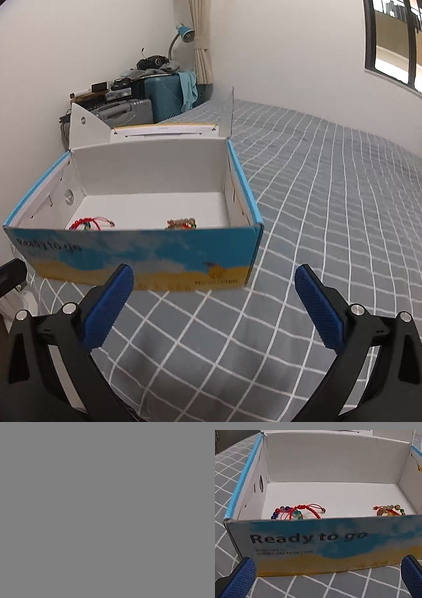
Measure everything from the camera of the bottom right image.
Distance of pixel x=313, y=521 from the lens? Use millimetres. Reply in plain English.
=> Roughly 167 millimeters from the viewpoint.
Give the depth of pixel x=327, y=565 relative to the camera. Use millimetres. Reply in plain English.
=> Roughly 233 millimeters from the viewpoint.
distance from camera to the open cardboard box near x=347, y=549? Use millimetres. Reply in plain English.
=> Looks like 210 millimeters.
Can you tell how far pixel x=221, y=436 is from the camera? Use millimetres. Reply in plain English.
=> It's 634 millimeters away.
Please estimate how far the open cardboard box near x=347, y=549 lies from pixel x=307, y=539. Use millimetres. Reply in plain English.
=> It's about 54 millimeters.
Between pixel x=380, y=541 and pixel x=340, y=519, which is at greater depth? Reply in plain English.
=> I think pixel x=380, y=541.
I need to know which is nearer the camera, pixel x=307, y=539 or pixel x=402, y=477. Reply in plain English.
=> It's pixel x=307, y=539.
